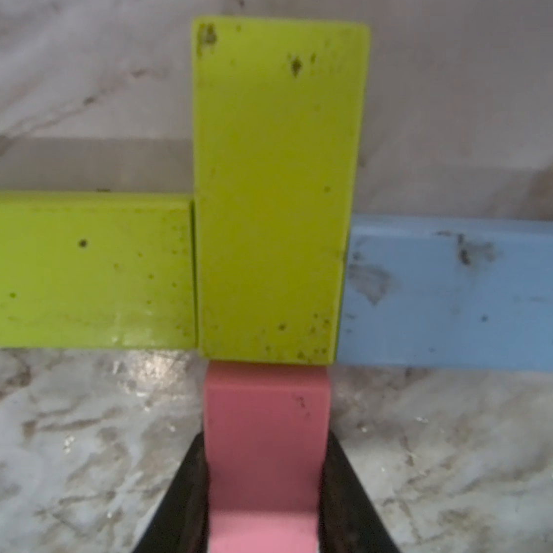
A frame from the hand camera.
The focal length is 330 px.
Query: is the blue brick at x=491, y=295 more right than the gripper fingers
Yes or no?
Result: yes
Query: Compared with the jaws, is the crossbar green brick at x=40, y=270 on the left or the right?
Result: left
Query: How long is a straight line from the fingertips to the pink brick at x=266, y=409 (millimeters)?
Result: 30
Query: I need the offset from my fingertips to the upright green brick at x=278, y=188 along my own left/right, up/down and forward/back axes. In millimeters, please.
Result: right by 2; up by 72; back by 3
